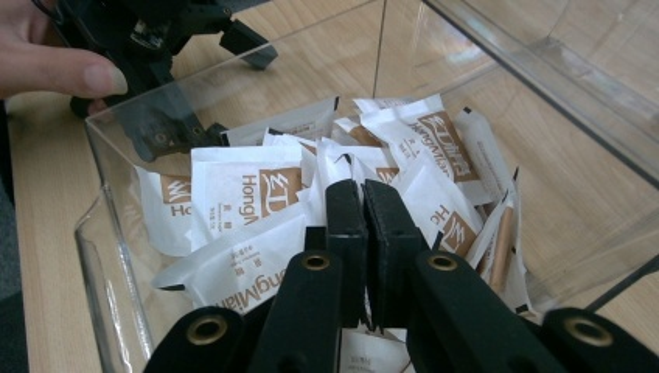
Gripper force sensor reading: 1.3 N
depth from camera for the white sachet seen at column 330, row 167
Give it in m. Number only.
0.145

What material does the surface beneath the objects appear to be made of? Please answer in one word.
Wood

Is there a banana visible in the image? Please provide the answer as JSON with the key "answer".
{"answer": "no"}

Can you tell me which is farther away, the spot at pixel column 282, row 213 or the spot at pixel column 383, row 84?
spot at pixel column 383, row 84

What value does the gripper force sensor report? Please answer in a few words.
1.3 N

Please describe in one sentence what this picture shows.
A black gripper is positioned over a clear plastic container holding numerous white packets with brown printing, while a hand holding a black device is visible at the upper left.

What depth does the camera see the spot at pixel column 367, row 98 at? Give it in m. Number only.
0.198

